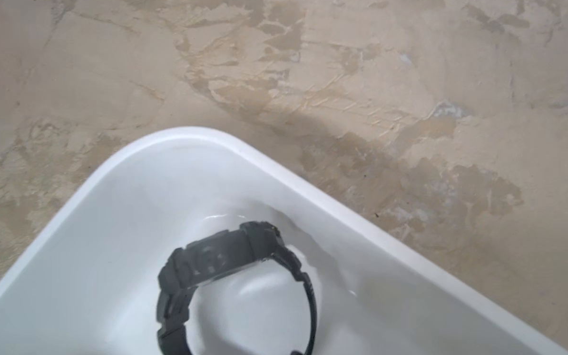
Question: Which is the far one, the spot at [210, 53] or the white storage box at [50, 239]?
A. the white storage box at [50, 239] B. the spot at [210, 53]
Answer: B

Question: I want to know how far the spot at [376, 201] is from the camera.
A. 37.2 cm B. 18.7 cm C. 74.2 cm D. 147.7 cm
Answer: B

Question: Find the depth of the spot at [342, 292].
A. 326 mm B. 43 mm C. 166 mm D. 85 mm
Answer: C

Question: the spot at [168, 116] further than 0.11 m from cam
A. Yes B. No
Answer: A

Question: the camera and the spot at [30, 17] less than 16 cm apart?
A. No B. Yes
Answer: A

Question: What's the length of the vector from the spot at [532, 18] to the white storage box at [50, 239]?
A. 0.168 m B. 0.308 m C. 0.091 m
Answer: B

